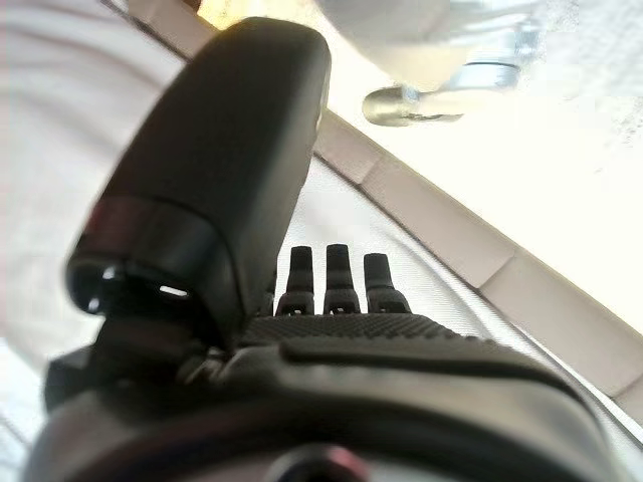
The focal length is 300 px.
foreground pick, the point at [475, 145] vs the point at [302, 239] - The point at [302, 239].
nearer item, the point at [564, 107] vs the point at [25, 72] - The point at [25, 72].
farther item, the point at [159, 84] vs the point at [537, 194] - The point at [537, 194].
